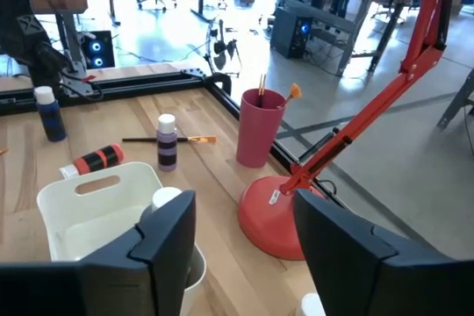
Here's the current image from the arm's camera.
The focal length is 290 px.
**Would the gripper, opening to 3 cm, be too small for the pink cup? Return a boolean.**
True

**how far and which way, in camera directions (left/right, up/down, forward/back), is the small purple bottle near 166,121 from the pink cup near 259,118? Report lengths in centimeters.**
14.8 cm to the left, 0.7 cm down and 2.2 cm back.

**Moving the darker blue bottle near 46,102 toward the small purple bottle near 166,121: is that a move to the left or to the right in this view?**
Right.

